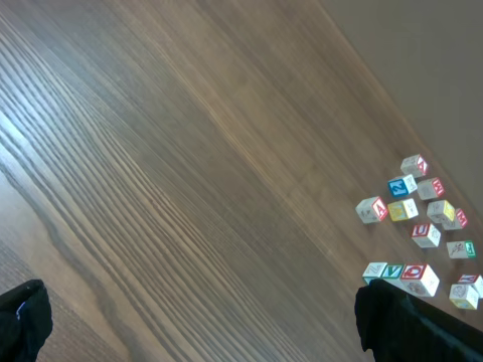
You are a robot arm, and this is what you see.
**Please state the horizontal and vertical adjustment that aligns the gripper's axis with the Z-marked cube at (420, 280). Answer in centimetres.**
right 26.9 cm; down 22.3 cm

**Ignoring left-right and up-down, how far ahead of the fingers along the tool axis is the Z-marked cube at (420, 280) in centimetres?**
approx. 24.7 cm

